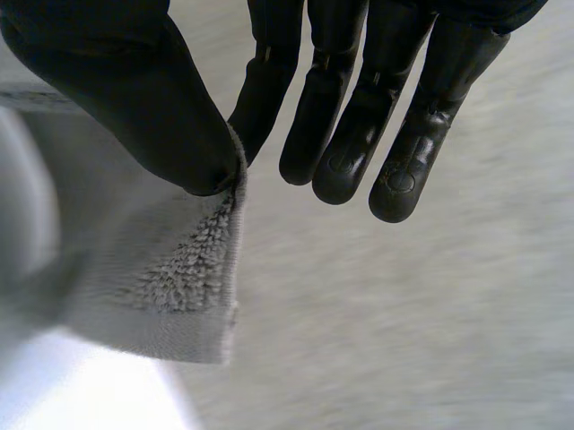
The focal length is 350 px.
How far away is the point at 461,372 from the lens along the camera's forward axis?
0.548 m

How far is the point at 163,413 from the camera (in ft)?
1.796

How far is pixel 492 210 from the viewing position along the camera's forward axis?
1.759 feet

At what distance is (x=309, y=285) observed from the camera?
55.0 cm

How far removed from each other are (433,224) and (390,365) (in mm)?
230

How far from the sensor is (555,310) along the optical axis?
1.770 ft

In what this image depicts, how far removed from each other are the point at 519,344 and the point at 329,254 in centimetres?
32.7

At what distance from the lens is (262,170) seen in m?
0.545

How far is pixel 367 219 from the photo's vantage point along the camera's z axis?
543 mm

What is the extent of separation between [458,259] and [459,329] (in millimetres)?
110

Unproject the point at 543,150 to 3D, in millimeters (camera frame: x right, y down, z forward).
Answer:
(392, -94, 529)

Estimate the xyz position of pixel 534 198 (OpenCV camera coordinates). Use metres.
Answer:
(0.382, -0.021, 0.533)

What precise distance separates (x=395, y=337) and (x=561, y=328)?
0.256 m

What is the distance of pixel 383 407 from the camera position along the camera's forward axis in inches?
21.82

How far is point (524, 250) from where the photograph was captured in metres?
0.536

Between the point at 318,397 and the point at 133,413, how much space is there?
27.3 centimetres

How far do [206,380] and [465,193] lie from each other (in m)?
0.498

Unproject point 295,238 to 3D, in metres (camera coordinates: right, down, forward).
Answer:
(0.018, 0.041, 0.547)
